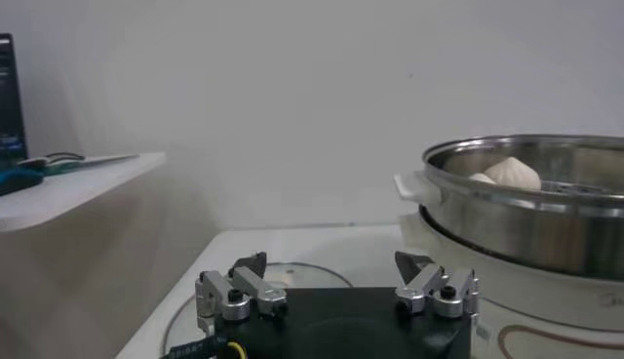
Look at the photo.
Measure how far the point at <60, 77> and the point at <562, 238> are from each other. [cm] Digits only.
92.2
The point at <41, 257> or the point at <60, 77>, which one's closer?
point at <60, 77>
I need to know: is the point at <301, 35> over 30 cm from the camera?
yes
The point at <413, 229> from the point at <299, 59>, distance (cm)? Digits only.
42.8
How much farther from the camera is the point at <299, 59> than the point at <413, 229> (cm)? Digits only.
24.9
